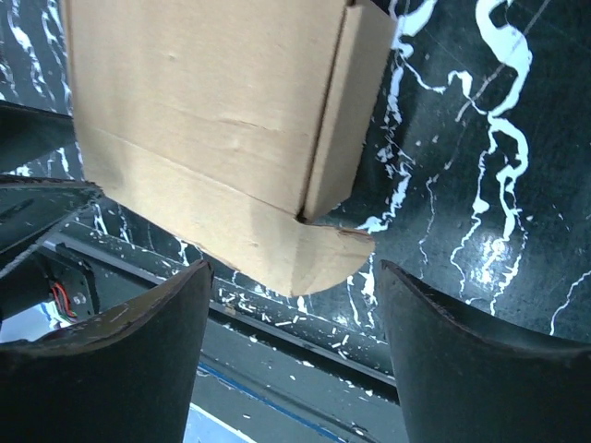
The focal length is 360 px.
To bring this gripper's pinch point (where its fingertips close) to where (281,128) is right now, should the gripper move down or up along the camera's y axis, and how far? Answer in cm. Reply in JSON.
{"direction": "up", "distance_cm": 6.1}

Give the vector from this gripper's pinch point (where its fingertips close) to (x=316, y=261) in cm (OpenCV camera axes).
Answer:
(1.0, -0.2, 2.6)

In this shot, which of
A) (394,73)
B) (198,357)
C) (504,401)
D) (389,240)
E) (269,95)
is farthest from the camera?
(389,240)

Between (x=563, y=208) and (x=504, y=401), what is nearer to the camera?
(x=504, y=401)

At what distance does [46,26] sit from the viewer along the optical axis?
11.80 inches

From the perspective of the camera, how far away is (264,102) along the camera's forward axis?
0.517 ft

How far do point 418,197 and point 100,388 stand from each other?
0.17 metres

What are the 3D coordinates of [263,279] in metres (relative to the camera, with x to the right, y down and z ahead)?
(-0.019, 0.029, 0.192)

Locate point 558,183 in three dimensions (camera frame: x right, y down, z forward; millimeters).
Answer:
(114, -19, 157)

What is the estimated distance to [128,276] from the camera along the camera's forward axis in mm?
367

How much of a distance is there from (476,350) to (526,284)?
0.449 ft

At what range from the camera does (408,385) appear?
0.11 m

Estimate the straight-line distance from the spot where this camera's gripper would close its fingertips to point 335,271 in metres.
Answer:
0.04

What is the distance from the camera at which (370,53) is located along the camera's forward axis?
0.497ft

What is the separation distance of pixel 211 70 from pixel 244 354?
0.23 metres

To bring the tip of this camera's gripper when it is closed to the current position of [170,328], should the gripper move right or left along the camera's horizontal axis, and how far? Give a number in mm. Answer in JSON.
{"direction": "left", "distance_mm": 33}

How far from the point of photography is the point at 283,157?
0.527 feet

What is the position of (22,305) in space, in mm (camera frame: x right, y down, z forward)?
(-315, 91, 407)

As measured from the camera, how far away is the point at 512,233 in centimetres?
17.3

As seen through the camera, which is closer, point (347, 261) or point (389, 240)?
point (347, 261)

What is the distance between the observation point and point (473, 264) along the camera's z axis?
18.7 centimetres

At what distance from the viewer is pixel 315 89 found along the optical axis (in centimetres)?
14.4

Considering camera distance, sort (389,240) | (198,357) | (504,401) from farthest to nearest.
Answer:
(389,240), (198,357), (504,401)

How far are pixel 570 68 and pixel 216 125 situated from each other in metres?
0.15

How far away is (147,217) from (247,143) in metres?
0.10

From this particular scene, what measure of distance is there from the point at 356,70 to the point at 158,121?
111mm
